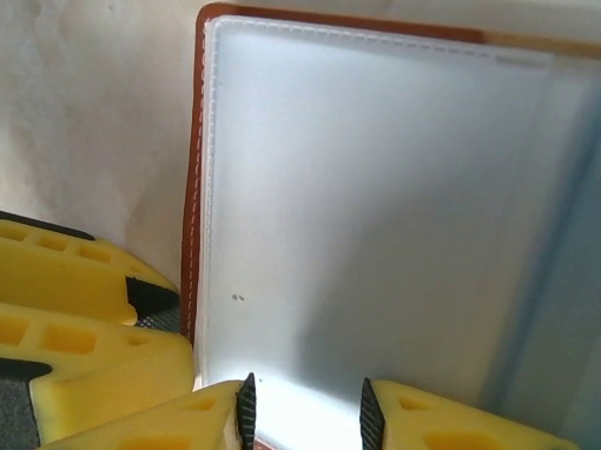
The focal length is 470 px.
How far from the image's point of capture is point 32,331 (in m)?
0.091

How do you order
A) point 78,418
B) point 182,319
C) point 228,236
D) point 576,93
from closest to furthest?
point 576,93
point 78,418
point 228,236
point 182,319

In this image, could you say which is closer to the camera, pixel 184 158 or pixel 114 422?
pixel 114 422

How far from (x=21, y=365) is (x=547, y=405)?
0.292ft

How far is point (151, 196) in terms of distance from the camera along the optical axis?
0.137 metres

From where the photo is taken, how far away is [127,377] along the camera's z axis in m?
0.093

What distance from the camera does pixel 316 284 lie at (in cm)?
9.5

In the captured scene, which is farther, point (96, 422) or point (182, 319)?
point (182, 319)

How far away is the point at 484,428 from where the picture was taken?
0.069m

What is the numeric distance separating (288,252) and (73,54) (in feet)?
0.342

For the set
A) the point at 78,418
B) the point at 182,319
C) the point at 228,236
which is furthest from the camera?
the point at 182,319

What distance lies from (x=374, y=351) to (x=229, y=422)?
3.1cm

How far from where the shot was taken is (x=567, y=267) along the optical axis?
2.66 inches

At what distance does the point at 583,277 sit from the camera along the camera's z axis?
0.066m

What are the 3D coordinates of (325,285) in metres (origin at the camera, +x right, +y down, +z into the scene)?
(0.005, 0.012, 0.094)

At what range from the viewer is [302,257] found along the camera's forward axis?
0.316 feet

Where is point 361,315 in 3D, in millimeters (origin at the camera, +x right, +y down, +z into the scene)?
(12, 18, 91)

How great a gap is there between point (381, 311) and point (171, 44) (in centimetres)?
8.5

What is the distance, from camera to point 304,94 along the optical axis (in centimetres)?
8.9

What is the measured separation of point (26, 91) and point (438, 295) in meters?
0.169

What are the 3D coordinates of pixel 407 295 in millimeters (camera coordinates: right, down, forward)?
(19, 13, 84)

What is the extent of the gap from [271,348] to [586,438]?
0.207 feet

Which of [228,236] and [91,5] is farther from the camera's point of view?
[91,5]
